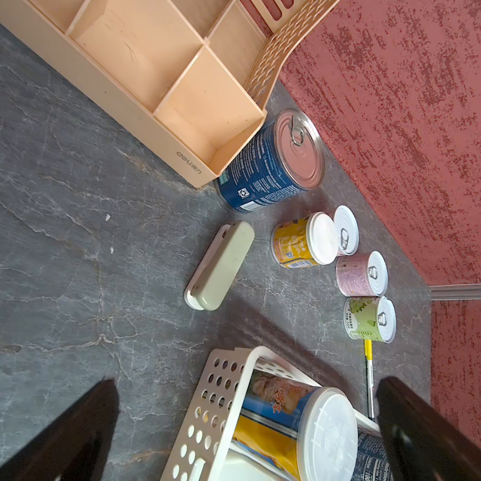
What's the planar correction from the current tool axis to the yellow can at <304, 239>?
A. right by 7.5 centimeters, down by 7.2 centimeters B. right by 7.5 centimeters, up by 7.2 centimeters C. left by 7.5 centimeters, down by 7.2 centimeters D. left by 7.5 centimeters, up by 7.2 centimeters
A
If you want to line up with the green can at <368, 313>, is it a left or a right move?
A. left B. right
B
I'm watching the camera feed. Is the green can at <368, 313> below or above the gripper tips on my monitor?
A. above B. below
A
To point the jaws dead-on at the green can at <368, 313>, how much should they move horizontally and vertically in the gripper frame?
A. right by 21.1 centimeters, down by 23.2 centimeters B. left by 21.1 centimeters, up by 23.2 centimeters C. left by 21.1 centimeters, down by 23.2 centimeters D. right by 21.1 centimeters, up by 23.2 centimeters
A
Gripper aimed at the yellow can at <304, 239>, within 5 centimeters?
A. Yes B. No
B
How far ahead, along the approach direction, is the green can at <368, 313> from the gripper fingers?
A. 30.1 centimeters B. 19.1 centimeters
A
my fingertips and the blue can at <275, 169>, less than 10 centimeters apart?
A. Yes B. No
B
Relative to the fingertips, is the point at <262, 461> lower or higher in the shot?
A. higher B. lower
B
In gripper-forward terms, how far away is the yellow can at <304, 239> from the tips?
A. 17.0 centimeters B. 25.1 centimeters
B
